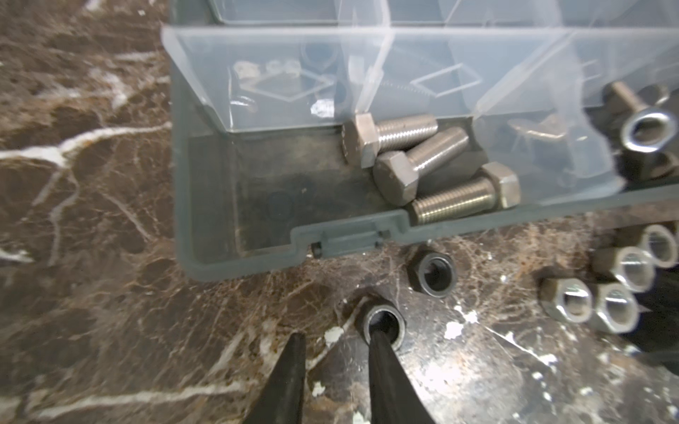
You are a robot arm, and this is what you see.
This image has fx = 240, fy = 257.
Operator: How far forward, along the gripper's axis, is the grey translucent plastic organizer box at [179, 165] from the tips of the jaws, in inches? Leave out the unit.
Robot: 0.6
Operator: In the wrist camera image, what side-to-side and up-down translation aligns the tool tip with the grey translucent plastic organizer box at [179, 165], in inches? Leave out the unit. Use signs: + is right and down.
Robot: [-2.0, -2.6]
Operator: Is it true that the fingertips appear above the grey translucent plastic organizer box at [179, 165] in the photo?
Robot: no
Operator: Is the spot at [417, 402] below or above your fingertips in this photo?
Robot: below
